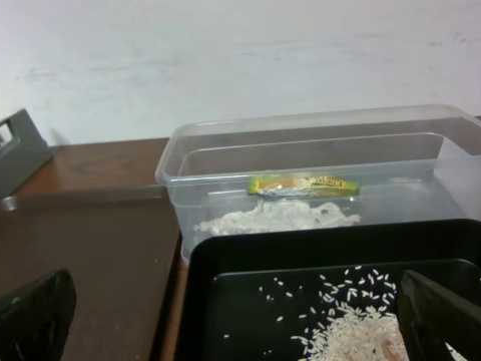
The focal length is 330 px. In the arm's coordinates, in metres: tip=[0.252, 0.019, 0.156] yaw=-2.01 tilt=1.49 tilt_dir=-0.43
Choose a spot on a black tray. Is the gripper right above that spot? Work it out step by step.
Black tray: pixel (459, 251)
Where the gripper would land: below the picture
Error right in the picture: about 0.192 m
Error up in the picture: about 0.166 m
Picture right, in the arm's axes = (cos(yaw), sin(yaw)) = (cos(-2.01), sin(-2.01)) = (-0.425, -0.905)
Picture up, in the arm's axes = (-sin(yaw), cos(yaw)) = (0.905, -0.425)
Move = error right * picture right + error up * picture up = 0.192 * (-0.425, -0.905) + 0.166 * (0.905, -0.425) = (0.069, -0.244) m
New position = tip + move = (0.252, 0.019) + (0.069, -0.244) = (0.321, -0.225) m
Length of the move = sqrt(0.069^2 + (-0.244)^2) = 0.254 m
Lined up (within 0.02 m)? 0.254 >= 0.02, so no
